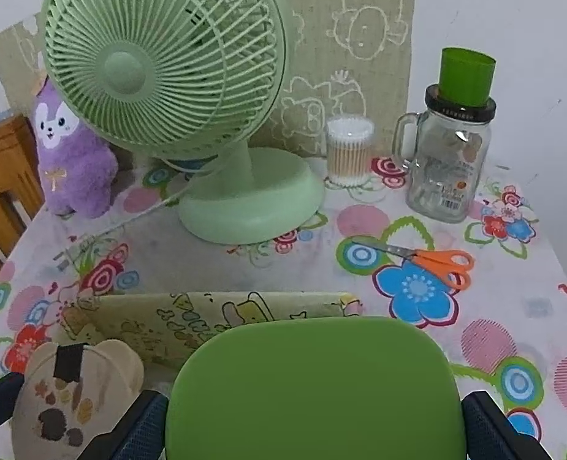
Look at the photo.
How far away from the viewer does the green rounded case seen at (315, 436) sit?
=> 9.3 cm
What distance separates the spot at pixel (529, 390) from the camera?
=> 24.0 cm
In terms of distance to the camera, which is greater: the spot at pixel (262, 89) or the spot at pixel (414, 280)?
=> the spot at pixel (414, 280)
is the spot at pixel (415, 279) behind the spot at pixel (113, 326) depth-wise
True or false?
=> true
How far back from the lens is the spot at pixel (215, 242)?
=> 40.3 cm
